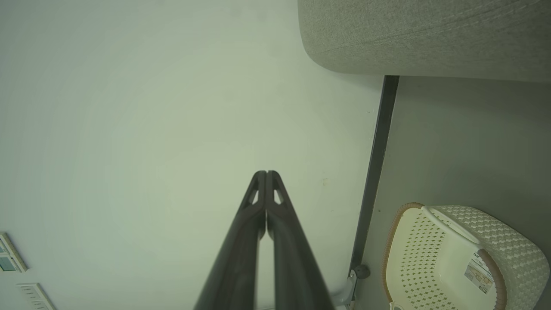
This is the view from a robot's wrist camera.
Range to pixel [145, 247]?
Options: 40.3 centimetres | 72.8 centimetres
72.8 centimetres
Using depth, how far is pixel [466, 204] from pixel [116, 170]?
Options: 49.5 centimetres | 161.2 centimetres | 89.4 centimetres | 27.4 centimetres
89.4 centimetres
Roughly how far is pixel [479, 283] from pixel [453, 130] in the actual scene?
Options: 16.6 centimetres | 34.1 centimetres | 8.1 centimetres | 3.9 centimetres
34.1 centimetres
